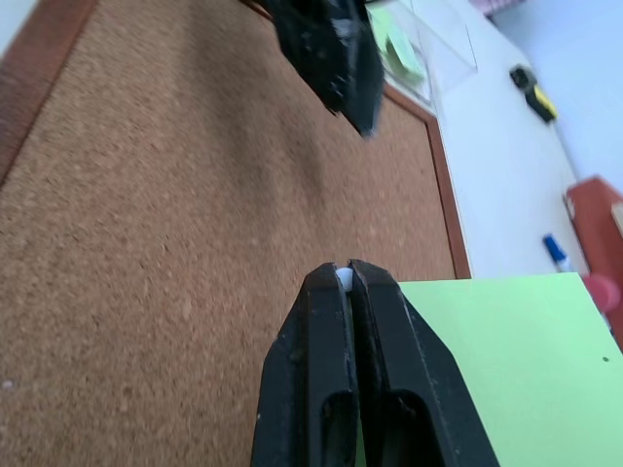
Work out how far the point at (141, 119) is from the point at (521, 88). [mm] No need to be exact. Say it as you would aloud.
Answer:
Six hundred sixty-eight millimetres.
What's the range from the camera to the point at (521, 88), in mm? No need to be exact. Say it as you would aloud.
Answer:
Six hundred thirty-eight millimetres.
From the camera, how far is the point at (430, 264), in mm? No need to be exact. Say it as you would aloud.
Answer:
Two hundred sixty-one millimetres.
The point at (424, 87) — depth, in mm? No need to be exact. Say it as you would aloud.
Answer:
Three hundred ninety-five millimetres.
Let me know the depth of the point at (333, 101). [mm] No need to be exact. Say it as you would aloud.
Answer:
One hundred forty-one millimetres.
